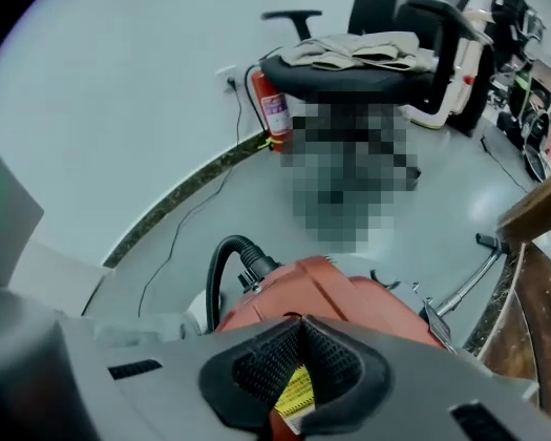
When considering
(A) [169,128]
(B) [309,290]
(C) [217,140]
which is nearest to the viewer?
(B) [309,290]

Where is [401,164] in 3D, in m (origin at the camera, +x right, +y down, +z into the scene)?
(0.555, -0.272, 0.571)

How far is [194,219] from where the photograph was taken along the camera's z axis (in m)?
0.81

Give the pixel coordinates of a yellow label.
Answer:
(295, 393)

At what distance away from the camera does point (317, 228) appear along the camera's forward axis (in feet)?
2.04

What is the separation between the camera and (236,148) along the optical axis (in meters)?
0.86

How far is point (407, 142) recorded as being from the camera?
75.3 cm

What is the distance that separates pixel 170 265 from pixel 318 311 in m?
0.84

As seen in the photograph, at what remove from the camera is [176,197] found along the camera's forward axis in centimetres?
85.0

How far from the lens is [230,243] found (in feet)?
1.18

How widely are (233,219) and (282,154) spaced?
45.6 centimetres

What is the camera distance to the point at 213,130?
73.9 cm

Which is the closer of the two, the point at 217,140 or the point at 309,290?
the point at 309,290

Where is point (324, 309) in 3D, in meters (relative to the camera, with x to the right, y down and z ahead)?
(0.037, 0.069, 0.108)

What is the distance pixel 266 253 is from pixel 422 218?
2.296ft

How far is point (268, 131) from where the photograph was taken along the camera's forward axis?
2.766ft

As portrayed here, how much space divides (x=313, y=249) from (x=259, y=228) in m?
0.25
